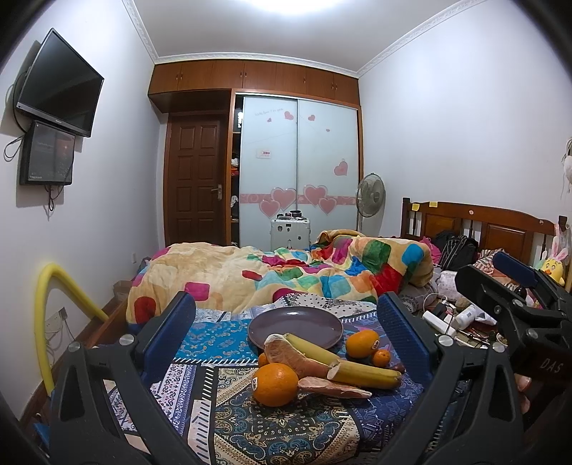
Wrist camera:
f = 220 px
- Say which is nearer to the lens: the banana seen at (343,365) or the point at (120,148).
= banana seen at (343,365)
- Say which is nearer to the lens: the colourful quilt seen at (286,272) or the patterned cloth seen at (222,411).
= patterned cloth
- Say which is nearer to the lens: the big orange seen at (275,385) or the stickered orange seen at (362,343).
= big orange
- Say which is nearer to the lens: the purple plate seen at (296,326) or the small tangerine seen at (381,358).
= small tangerine
- Say which is nearer to the lens: the point at (187,216) or the pale peeled wedge seen at (334,388).
= pale peeled wedge seen at (334,388)
